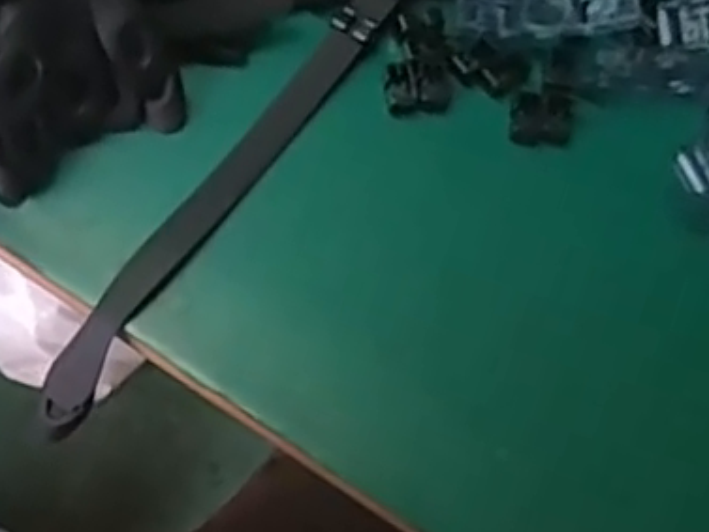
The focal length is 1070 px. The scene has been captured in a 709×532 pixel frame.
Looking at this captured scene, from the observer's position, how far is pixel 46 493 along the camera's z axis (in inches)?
40.65

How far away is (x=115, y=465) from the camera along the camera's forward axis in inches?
41.34

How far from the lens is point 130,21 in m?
0.328

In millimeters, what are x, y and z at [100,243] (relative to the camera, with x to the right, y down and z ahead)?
(-81, -7, 331)

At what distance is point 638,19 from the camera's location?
1.240 ft

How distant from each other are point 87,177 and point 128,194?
15mm

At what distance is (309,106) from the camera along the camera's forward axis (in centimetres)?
35.9

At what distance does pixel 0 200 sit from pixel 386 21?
5.72 inches

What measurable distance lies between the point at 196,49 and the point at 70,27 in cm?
4.6

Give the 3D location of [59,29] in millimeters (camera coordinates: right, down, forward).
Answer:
(-92, -74, 323)

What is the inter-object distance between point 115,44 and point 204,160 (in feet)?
0.156

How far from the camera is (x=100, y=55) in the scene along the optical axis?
13.07 inches

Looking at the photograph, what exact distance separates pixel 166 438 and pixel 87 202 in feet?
2.481

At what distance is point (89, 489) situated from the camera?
1043 millimetres

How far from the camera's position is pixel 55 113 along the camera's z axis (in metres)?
0.328

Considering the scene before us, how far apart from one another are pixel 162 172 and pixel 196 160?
1.2cm

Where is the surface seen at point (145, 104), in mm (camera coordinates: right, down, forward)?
(-69, -53, 345)

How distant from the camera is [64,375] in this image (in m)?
0.327
